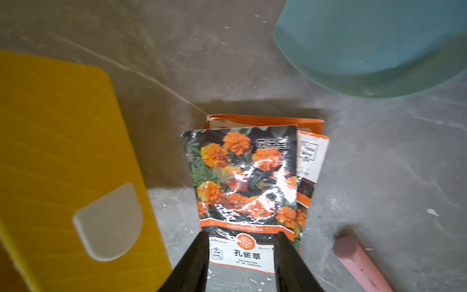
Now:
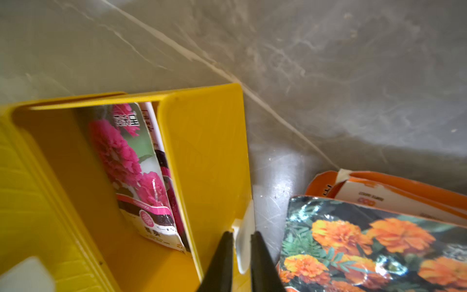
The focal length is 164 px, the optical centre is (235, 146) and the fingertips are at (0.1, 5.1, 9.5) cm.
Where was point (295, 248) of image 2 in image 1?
[199, 177]
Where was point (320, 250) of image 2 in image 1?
[211, 172]
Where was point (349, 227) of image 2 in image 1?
[215, 146]
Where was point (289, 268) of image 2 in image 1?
[203, 198]
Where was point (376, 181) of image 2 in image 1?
[224, 118]
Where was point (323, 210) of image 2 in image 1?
[201, 139]
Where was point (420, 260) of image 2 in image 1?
[251, 155]
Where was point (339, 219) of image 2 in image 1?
[209, 143]
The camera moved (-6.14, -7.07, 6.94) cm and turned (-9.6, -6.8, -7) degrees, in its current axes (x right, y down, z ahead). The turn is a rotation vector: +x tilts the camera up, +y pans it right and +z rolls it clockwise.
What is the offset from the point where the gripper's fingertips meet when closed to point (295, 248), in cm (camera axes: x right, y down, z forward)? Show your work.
Match in image 1: (199, 177)
Lens distortion: small
With the camera's turn undone = (199, 177) rotated by (9.6, 6.8, 7) degrees = (218, 146)
Shift in y = 146 − 248 = -102 px
Pixels from centre = 146 − 146 = 0 px
Depth = (focal length × move down − pixels from centre × move ahead) ÷ shift = (164 × (-7.07) − 0 × 6.94) ÷ (-102) = (-1159.48 − 0) ÷ (-102) = -1159.48 ÷ (-102) = 11.4 cm
Right of the camera ≈ 4.1 cm
Down from the camera ≈ 6.6 cm
Offset = (right, down, depth) − fingertips = (4.1, 6.6, 11.4) − (0.1, 5.1, 9.5) = (4.0, 1.5, 1.9) cm
Between the fingers? no
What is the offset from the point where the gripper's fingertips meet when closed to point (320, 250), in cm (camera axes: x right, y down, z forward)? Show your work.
Match in image 1: (211, 172)
Lens distortion: small
With the camera's turn undone = (211, 172) rotated by (9.6, 6.8, 7) degrees = (230, 142)
Shift in y = 142 − 250 = -108 px
Pixels from centre = 142 − 146 = -4 px
Depth = (focal length × move down − pixels from centre × move ahead) ÷ shift = (164 × (-7.07) − (-4) × 6.94) ÷ (-108) = (-1159.48 − (-27.76)) ÷ (-108) = -1131.72 ÷ (-108) = 10.5 cm
Right of the camera ≈ 5.4 cm
Down from the camera ≈ 6.2 cm
Offset = (right, down, depth) − fingertips = (5.4, 6.2, 10.5) − (0.1, 5.1, 9.5) = (5.3, 1.1, 1.0) cm
Between the fingers? no
